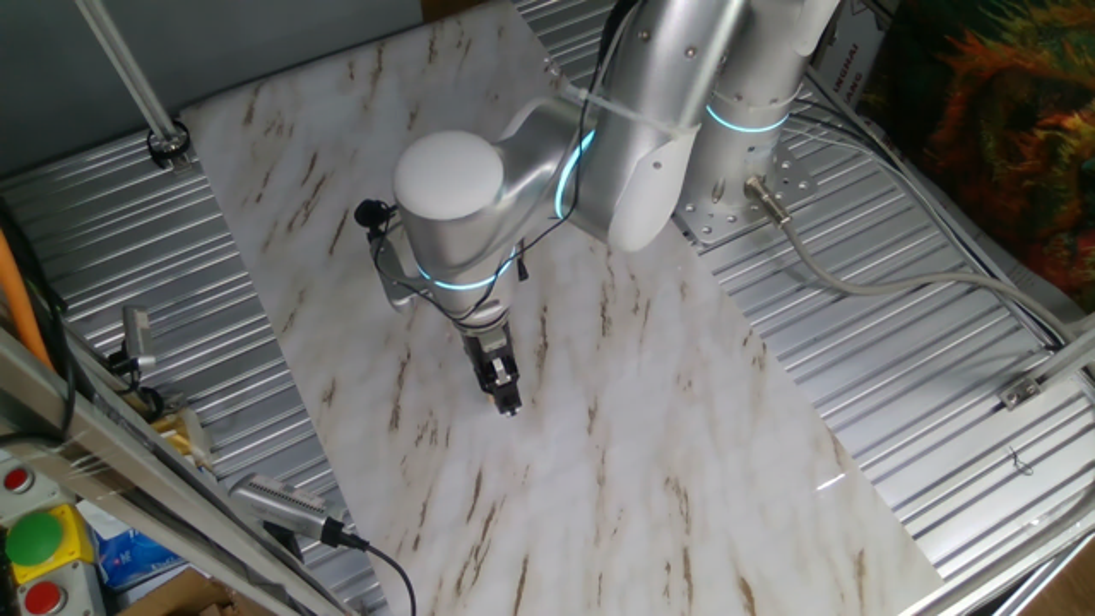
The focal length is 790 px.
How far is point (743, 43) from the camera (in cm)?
99.0
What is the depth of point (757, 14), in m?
0.942
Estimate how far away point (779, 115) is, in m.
1.082
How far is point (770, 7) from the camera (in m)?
0.918
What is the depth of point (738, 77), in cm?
102.4
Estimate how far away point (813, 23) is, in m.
0.915
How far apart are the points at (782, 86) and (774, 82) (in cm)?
1.7
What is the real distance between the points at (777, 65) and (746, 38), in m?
0.052
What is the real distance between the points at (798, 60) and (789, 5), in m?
0.103
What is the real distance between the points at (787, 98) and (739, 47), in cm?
11.1
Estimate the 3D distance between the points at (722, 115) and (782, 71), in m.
0.111
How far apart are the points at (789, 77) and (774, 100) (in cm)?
3.8
